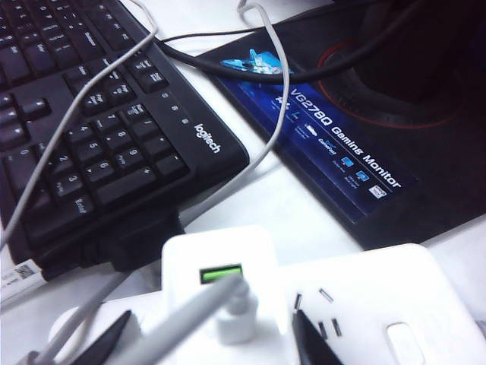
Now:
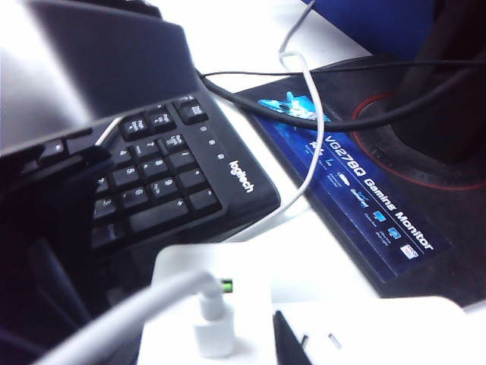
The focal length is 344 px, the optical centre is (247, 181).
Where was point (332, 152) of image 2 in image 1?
[299, 105]
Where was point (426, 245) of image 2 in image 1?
[394, 183]
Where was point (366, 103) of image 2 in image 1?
[330, 51]
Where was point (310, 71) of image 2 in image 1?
[273, 25]
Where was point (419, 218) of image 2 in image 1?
[386, 159]
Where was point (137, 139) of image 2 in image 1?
[97, 113]
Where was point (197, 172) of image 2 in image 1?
[162, 139]
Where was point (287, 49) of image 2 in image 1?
[247, 3]
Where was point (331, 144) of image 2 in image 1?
[297, 97]
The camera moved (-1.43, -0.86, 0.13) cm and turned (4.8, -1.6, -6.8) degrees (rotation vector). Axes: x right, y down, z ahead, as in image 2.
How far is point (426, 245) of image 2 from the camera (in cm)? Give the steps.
Match in image 1: (394, 183)
Lens distortion: small
With the camera's turn undone = (394, 183) rotated by (-4.8, 1.6, 6.8) degrees = (403, 230)
Disparity in x = 403 − 426 = -23 px
Pixels from centre = 403 − 247 = 156 px
Depth = (focal length × move right − pixels from centre × move ahead) / disparity = (344 × (-1.43) − 156 × 0.13) / (-23) = (-491.92 − 20.28) / (-23) = -512.2 / (-23) = 22.3 cm
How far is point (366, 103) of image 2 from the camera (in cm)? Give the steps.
Match in image 1: (330, 51)
Lens distortion: small
With the camera's turn undone = (330, 51) rotated by (-4.8, 1.6, 6.8) degrees = (351, 93)
Disparity in x = 351 − 366 = -15 px
Pixels from centre = 351 − 247 = 104 px
Depth = (focal length × move right − pixels from centre × move ahead) / disparity = (344 × (-1.43) − 104 × 0.13) / (-15) = (-491.92 − 13.52) / (-15) = -505.44 / (-15) = 33.7 cm
